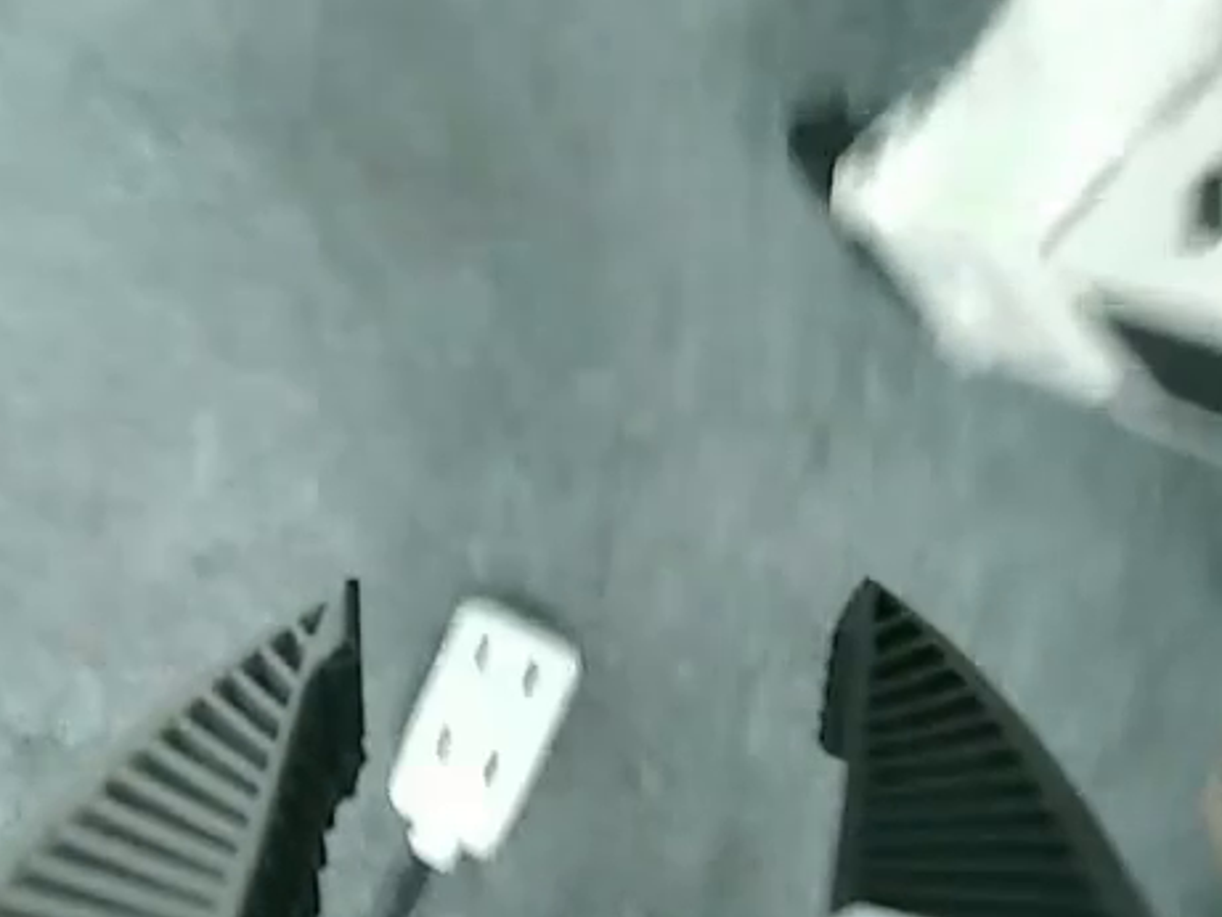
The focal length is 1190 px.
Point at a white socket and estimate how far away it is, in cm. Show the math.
Pixel: (483, 730)
Endpoints: (421, 861), (529, 618)
Span in pixels = √((529 − 421)² + (861 − 618)²) = 266 px
Actual span ≈ 6.6 cm
Depth = focal length × actual span / span in pixels = 1190 × 6.6 / 266 = 29.5 cm
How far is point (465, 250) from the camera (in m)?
0.31
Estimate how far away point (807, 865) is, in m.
0.28
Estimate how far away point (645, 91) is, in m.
0.31
